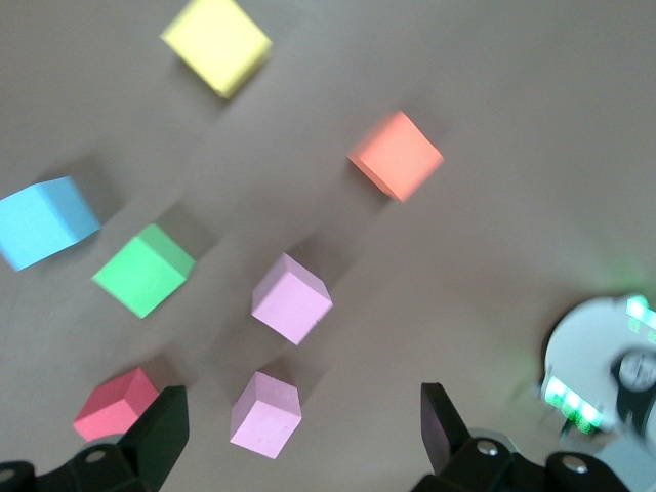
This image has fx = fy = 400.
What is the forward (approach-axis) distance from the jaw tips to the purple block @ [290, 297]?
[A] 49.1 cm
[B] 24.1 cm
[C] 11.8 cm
B

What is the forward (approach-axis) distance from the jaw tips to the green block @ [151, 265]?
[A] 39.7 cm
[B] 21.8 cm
B

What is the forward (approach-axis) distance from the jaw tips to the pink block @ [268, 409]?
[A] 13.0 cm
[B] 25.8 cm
B

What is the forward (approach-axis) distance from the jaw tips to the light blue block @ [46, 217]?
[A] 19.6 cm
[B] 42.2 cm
A

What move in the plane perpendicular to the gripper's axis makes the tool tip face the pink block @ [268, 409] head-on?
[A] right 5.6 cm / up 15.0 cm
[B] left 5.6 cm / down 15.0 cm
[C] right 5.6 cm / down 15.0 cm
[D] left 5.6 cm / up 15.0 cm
B

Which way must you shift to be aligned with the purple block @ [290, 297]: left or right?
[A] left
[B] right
A

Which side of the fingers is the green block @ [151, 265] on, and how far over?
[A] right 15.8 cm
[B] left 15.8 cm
B

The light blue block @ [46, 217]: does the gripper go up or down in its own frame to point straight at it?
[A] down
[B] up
B

